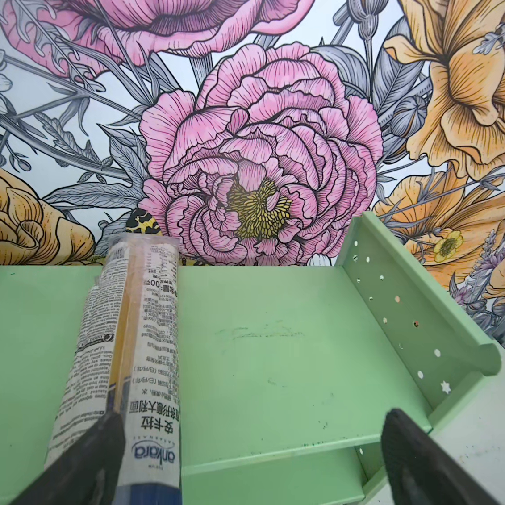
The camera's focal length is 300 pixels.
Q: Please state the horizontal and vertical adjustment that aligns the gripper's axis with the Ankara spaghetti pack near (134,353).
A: left 82 millimetres and down 63 millimetres
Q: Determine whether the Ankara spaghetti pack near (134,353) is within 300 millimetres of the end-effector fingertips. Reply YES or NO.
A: YES
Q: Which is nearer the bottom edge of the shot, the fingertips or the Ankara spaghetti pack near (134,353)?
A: the fingertips
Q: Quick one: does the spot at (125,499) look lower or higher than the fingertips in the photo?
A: lower
